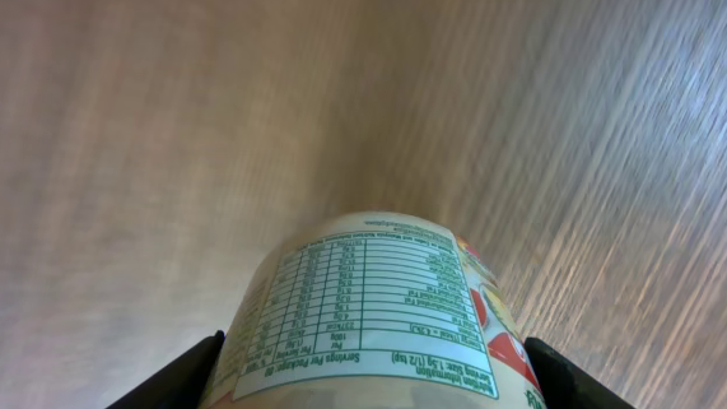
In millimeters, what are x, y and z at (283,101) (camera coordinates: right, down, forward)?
(-27, -36, 143)

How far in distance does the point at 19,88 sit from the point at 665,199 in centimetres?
22.9

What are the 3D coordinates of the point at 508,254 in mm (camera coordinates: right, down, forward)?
(50, 17, 141)

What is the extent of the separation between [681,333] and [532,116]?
91 millimetres

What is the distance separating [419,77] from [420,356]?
0.101m

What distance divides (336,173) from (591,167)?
86 millimetres

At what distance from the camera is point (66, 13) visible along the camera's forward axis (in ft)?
0.481

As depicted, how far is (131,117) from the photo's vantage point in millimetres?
148

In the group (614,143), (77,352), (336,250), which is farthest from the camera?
(77,352)

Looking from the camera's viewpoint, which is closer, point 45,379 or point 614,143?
point 614,143

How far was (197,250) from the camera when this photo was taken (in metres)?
0.150

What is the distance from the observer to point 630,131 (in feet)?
0.441

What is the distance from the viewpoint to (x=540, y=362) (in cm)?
8.2

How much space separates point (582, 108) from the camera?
135 mm

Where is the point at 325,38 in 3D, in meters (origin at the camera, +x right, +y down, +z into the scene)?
(-0.013, -0.056, 0.140)

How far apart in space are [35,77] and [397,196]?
0.136 metres

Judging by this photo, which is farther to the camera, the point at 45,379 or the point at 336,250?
the point at 45,379

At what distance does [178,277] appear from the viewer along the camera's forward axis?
0.496ft

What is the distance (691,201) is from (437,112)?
9.1 centimetres

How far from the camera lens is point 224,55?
0.143m

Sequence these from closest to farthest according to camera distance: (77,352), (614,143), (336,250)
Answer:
1. (336,250)
2. (614,143)
3. (77,352)

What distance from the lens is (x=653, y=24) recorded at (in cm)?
13.1
